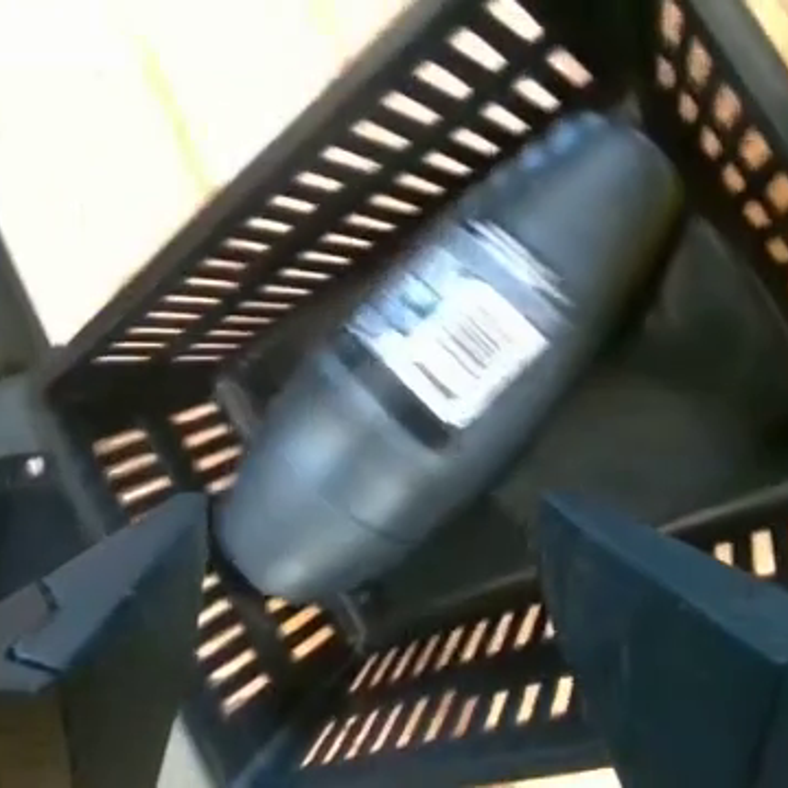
Please estimate the fingertips' distance from the black bin at [438, 708].
A) 17 mm
B) 65 mm
C) 33 mm
Answer: B
